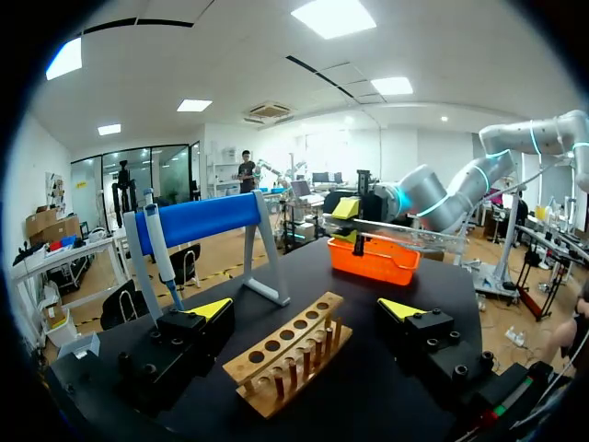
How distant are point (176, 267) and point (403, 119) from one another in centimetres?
493.6

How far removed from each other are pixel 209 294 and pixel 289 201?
6.219 feet

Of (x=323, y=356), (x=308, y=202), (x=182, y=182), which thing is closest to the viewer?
(x=323, y=356)

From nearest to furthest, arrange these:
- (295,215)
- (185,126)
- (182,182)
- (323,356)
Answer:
(323,356)
(295,215)
(185,126)
(182,182)

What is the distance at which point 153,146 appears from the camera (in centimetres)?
388.0

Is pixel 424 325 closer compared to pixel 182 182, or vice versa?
pixel 424 325

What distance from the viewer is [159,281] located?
1.817 m

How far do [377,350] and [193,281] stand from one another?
2.101 meters

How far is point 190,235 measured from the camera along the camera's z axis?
0.985 feet

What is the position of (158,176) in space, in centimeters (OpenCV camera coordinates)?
(-410.8, -153.7, 424.3)

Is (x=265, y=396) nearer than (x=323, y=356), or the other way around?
(x=265, y=396)

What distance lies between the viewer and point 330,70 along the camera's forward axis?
2036mm

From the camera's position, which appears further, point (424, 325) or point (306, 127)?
point (306, 127)

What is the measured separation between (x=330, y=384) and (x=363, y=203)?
0.302 meters

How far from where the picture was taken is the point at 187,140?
456.9 cm

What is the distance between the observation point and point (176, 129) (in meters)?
3.803

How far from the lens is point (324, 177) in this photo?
5734 millimetres

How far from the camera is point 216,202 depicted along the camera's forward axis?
0.345 m

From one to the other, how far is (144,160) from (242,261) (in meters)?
4.503

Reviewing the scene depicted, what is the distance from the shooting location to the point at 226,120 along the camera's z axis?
4011 mm

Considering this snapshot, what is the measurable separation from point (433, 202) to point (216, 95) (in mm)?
3644

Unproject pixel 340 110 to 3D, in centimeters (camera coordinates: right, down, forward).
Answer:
(78.5, -258.0, 355.8)

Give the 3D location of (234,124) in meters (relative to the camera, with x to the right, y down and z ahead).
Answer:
(-1.853, -2.806, 4.395)
